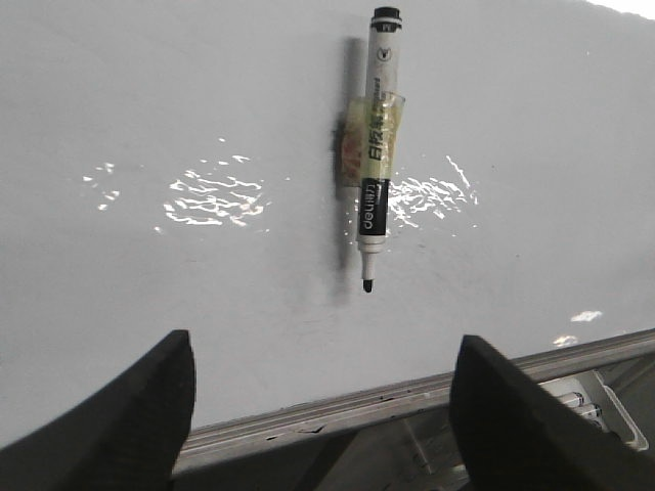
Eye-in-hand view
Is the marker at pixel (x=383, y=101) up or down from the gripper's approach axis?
up
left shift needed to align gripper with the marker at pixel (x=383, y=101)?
no
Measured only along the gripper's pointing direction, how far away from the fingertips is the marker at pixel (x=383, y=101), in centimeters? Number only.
13.6
